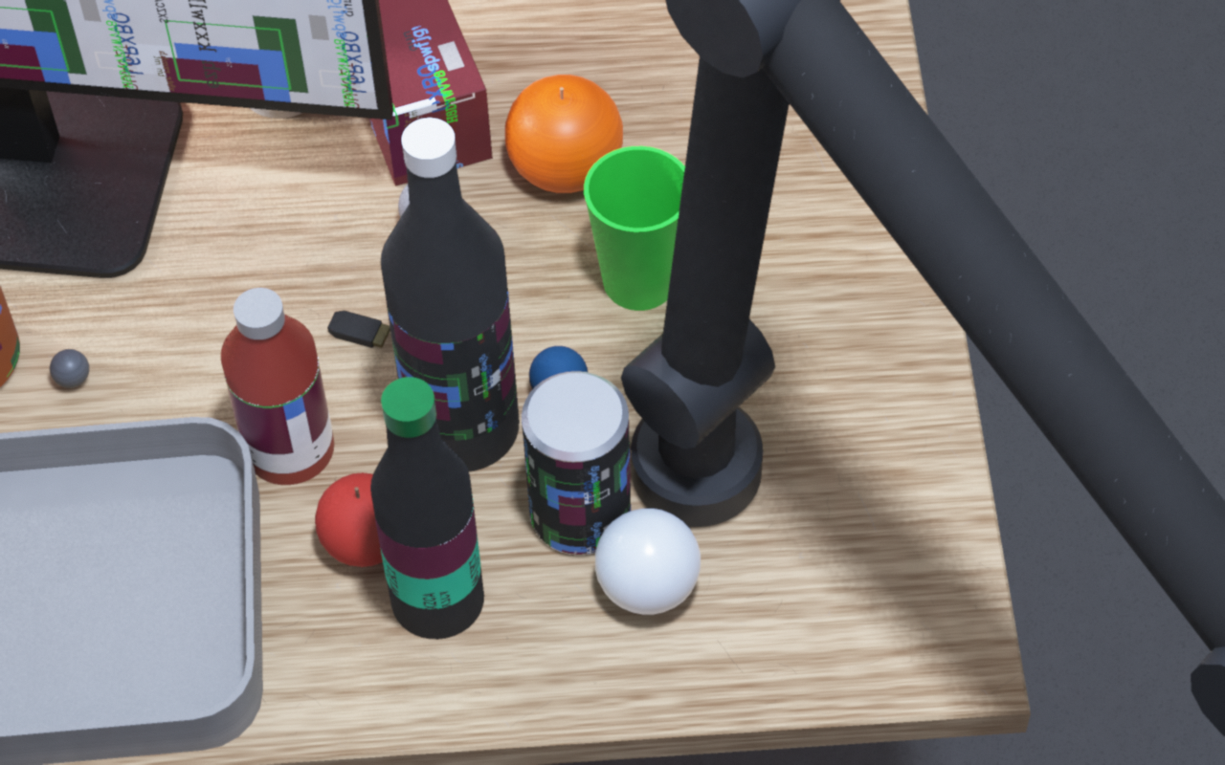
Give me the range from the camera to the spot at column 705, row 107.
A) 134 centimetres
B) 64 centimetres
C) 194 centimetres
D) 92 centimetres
A)
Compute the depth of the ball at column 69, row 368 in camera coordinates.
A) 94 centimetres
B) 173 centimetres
B)
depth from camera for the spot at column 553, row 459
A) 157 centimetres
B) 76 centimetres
A)
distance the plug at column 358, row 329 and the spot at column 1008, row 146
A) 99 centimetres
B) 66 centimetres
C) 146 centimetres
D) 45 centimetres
C)
